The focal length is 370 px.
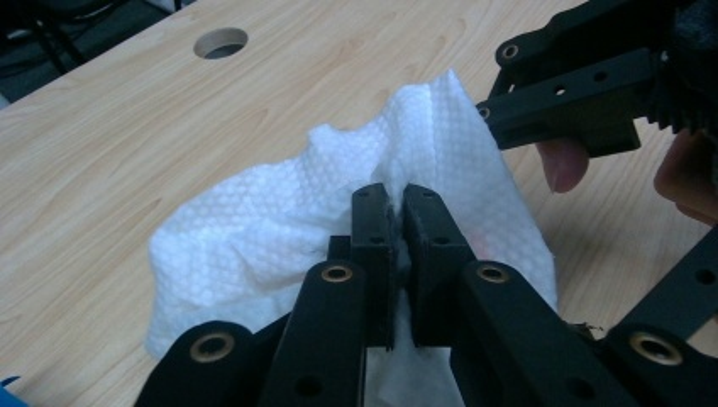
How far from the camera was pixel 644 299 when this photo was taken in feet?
0.27

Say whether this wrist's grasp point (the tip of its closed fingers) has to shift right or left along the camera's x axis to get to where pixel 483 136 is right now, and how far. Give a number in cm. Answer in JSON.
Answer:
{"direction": "right", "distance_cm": 2.4}

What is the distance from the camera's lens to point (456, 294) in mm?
76

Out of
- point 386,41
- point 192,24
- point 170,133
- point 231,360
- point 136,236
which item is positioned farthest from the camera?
point 192,24

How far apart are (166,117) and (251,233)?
0.22 m

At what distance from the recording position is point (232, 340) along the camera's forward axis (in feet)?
0.19

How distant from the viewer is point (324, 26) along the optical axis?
336 millimetres

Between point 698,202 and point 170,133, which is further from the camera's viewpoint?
point 170,133

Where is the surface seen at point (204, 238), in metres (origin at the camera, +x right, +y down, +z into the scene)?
(-0.049, 0.011, 0.116)

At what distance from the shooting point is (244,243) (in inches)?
4.39

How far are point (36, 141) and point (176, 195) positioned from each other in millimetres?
138

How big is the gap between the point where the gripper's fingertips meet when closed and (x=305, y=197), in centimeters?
2.8

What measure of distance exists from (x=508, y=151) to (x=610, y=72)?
0.462 feet

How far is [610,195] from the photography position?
21.3cm

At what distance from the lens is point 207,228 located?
0.12 meters

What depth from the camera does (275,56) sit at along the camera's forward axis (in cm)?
31.4

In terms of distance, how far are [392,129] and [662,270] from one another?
0.17 m

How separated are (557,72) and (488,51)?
0.20 m

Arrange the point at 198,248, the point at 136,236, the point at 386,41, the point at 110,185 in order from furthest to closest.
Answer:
the point at 386,41 → the point at 110,185 → the point at 136,236 → the point at 198,248

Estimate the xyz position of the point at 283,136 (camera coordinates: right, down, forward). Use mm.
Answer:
(-53, -47, 259)

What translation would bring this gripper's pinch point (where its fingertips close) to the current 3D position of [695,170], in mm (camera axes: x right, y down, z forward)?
(105, -19, 11)

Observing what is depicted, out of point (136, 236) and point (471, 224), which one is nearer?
point (471, 224)

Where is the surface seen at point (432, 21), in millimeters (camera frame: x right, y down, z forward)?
(66, -164, 329)

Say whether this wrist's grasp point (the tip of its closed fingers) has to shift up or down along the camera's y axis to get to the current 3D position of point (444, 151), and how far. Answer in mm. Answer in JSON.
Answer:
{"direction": "up", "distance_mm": 22}

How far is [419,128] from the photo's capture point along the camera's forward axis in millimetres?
106

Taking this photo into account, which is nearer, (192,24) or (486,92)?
(486,92)

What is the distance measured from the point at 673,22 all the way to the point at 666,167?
0.205 ft
